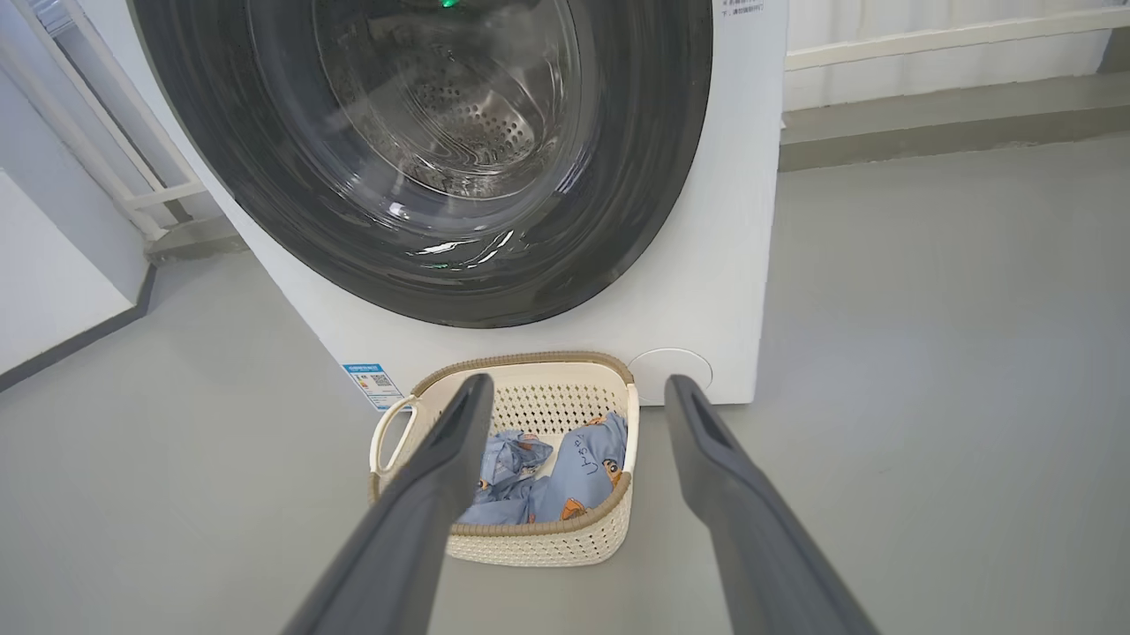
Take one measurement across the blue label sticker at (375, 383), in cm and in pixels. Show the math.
Actual span ~ 7.9 cm
Opposite edges: (359, 364), (392, 404)
Apparent span = sqrt((392 - 359)**2 + (404 - 364)**2) = 52 px
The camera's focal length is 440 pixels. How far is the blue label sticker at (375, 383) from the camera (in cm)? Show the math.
Depth = focal length * actual span / apparent span = 440 * 7.9 / 52 = 66.8 cm
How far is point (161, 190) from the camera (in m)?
1.463
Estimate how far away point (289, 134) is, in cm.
41.2
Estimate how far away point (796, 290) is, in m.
0.725
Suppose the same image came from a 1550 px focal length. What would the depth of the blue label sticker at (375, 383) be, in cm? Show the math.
Depth = focal length * actual span / apparent span = 1550 * 7.9 / 52 = 235.5 cm
